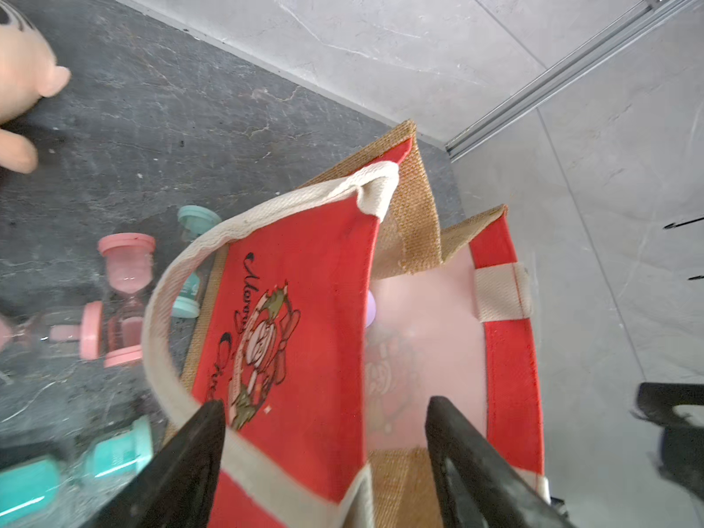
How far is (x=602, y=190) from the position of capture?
0.577m

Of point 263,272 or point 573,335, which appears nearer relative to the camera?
point 263,272

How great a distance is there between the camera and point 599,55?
22.58 inches

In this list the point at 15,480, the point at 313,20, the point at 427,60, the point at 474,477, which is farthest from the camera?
the point at 427,60

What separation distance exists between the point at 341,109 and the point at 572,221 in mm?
488

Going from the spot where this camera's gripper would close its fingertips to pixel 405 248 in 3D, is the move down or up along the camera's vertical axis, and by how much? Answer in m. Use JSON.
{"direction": "up", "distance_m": 0.057}

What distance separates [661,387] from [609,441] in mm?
496

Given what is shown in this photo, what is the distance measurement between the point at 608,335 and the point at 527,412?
47.7 centimetres

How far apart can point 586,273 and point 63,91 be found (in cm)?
81.4

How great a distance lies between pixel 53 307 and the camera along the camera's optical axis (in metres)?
0.229

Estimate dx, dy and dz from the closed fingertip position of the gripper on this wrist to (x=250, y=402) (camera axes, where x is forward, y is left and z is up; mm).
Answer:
(80, 54, -31)

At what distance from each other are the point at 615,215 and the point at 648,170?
7.8 cm

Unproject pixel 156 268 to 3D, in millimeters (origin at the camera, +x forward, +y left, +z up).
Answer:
(286, 201, -4)

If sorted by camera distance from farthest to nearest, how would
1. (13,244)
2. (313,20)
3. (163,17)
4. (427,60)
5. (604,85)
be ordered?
(604,85), (427,60), (313,20), (163,17), (13,244)

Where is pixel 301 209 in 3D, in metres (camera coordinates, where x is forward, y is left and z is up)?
(0.167, 0.030, 0.030)

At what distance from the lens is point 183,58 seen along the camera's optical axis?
37.0 centimetres

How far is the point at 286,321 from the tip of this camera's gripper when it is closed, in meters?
0.087

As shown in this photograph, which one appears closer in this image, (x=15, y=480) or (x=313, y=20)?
(x=15, y=480)

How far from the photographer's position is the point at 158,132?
1.058ft

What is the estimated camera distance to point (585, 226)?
1.942ft

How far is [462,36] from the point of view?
508 millimetres

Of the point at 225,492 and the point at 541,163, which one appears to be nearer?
the point at 225,492

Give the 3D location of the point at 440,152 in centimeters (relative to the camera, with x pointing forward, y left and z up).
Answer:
(71.9, -20.7, 25.0)

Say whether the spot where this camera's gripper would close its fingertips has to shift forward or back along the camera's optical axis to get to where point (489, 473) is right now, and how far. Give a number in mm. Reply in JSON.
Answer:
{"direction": "back", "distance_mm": 32}

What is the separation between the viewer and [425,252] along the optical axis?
199mm

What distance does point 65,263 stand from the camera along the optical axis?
0.793 feet

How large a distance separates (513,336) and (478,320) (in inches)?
1.15
